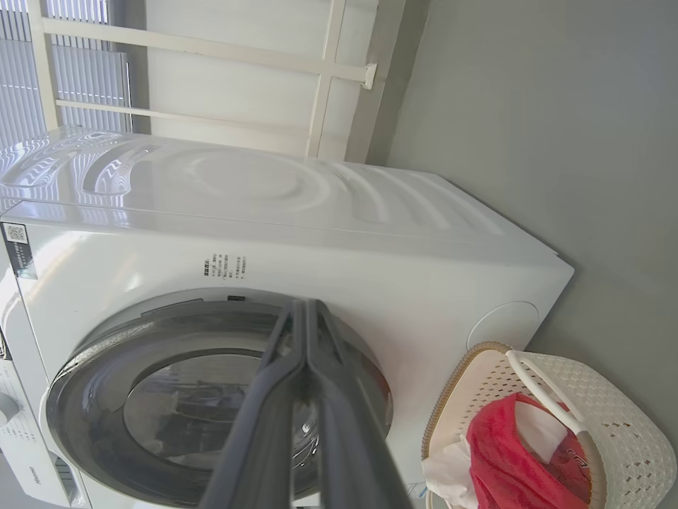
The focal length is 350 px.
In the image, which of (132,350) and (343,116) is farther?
(343,116)

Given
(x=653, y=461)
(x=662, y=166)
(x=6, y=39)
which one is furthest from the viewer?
(x=6, y=39)

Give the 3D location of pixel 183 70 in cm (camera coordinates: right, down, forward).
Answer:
(-44.7, -53.4, 94.0)

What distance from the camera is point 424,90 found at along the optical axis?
3.095ft

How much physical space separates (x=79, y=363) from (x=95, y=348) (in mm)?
29

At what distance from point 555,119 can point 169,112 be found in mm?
968

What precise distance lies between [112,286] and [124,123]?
2.783ft

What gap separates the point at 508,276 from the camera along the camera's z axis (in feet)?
1.461

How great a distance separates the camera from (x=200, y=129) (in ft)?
3.364

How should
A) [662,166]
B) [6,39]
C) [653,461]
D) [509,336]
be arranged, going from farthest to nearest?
1. [6,39]
2. [509,336]
3. [662,166]
4. [653,461]

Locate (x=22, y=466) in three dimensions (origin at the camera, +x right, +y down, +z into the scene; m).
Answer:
(-0.505, 0.343, 0.472)

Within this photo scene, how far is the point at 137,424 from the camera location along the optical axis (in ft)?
1.482

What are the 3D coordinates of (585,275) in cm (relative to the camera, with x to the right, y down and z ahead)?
(31.9, 2.8, 48.7)

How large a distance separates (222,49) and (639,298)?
1.033 metres

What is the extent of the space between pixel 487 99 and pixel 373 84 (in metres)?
0.434

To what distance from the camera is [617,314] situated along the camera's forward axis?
0.445 meters

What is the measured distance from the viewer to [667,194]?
1.324 feet

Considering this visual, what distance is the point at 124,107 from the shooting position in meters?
0.933

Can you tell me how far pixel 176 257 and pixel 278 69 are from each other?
2.817ft

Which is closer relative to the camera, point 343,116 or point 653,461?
point 653,461

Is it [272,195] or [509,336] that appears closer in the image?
[272,195]

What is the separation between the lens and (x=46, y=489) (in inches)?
19.93

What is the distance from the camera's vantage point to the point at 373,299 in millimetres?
422
